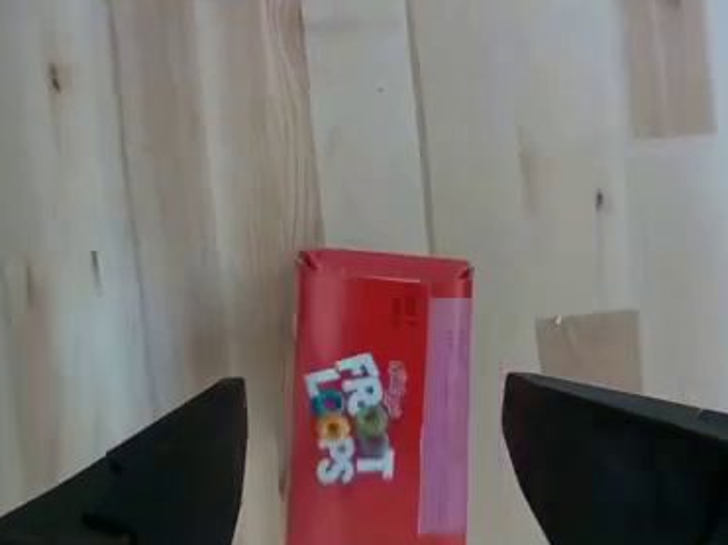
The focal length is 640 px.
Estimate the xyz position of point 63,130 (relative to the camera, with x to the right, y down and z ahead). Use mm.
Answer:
(-130, -62, 267)

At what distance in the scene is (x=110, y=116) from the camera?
0.887ft

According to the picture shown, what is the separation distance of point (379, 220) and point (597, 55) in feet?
0.419

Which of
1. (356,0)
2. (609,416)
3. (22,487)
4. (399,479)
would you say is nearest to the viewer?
(609,416)

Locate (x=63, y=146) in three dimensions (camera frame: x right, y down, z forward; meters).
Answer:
(-0.130, -0.055, 0.266)

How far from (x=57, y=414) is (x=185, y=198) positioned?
0.108m

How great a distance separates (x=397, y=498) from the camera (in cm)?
14.7

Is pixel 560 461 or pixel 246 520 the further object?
pixel 246 520

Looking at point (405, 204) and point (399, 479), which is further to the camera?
point (405, 204)

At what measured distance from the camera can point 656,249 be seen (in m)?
0.305

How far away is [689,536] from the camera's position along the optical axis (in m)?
0.064

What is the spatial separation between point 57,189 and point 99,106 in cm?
4.0

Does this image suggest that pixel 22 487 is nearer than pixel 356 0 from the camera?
Yes

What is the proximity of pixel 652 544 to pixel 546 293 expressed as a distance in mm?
233

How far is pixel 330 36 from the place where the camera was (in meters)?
0.286

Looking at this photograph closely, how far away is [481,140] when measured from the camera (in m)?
0.295

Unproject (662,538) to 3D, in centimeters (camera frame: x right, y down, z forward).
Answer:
(3.1, 2.8, 6.8)

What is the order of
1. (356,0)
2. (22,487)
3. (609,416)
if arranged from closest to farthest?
(609,416) → (22,487) → (356,0)

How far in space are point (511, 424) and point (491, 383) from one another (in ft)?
0.616

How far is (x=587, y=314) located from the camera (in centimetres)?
29.9

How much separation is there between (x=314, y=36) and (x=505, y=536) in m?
0.240

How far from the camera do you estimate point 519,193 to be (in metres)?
0.296

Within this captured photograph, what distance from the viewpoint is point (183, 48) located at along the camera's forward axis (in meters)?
0.277
